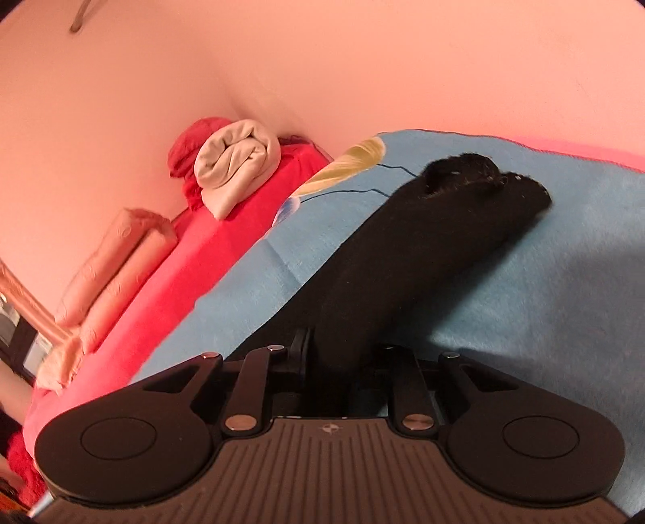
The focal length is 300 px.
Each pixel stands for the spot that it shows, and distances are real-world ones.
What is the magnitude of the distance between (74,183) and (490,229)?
1602mm

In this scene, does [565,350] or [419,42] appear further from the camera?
[419,42]

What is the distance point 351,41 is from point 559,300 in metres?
0.405

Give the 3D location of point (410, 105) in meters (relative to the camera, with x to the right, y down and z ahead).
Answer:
(0.115, -0.209, 0.355)

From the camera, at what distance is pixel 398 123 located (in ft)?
1.350

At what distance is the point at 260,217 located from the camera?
0.766 meters

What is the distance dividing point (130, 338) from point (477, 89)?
96.0 cm

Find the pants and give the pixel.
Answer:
[403,258]

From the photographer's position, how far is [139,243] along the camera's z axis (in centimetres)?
84.0

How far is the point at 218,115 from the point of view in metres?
1.240

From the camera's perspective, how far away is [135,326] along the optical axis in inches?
28.58

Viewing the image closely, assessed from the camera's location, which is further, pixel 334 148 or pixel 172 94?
pixel 172 94

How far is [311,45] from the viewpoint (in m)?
0.414

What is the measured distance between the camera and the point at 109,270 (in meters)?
0.783

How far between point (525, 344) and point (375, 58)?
383 mm

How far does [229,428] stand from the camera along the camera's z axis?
0.180 ft

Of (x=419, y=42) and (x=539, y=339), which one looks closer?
(x=539, y=339)

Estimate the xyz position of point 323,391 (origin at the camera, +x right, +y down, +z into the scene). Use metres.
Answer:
(-0.001, 0.042, 0.091)

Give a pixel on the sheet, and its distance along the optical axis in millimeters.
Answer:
[564, 262], 108 millimeters
